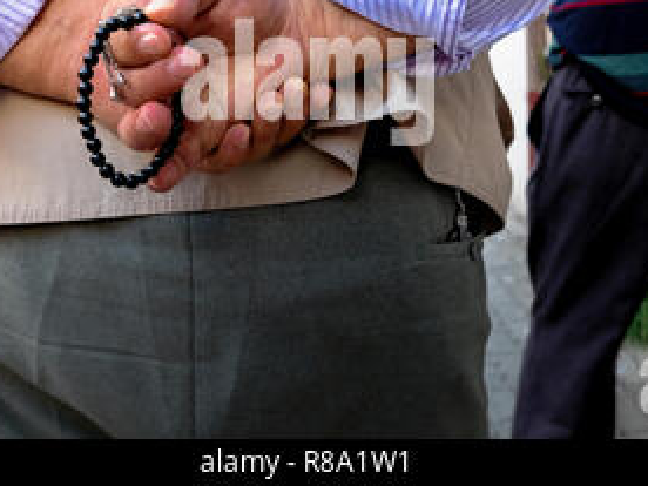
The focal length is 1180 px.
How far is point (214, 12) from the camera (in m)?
0.738
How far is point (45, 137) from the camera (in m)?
0.790
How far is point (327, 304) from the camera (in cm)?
79.7
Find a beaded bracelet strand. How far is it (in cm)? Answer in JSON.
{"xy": [118, 81], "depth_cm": 72.7}
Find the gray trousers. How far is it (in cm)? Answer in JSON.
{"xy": [221, 322], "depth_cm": 78.3}
